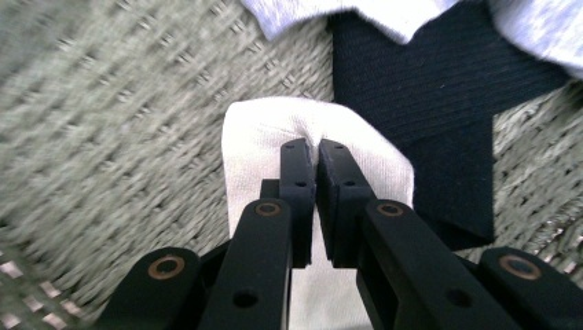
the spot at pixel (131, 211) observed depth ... 13.1 centimetres
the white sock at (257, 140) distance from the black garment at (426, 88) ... 6.9 centimetres
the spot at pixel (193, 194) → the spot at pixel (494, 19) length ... 14.5 centimetres
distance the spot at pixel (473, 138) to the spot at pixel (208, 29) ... 11.9 centimetres
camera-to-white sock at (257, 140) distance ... 11.3 centimetres
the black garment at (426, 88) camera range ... 11.6 centimetres
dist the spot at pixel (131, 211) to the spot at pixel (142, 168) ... 2.0 centimetres
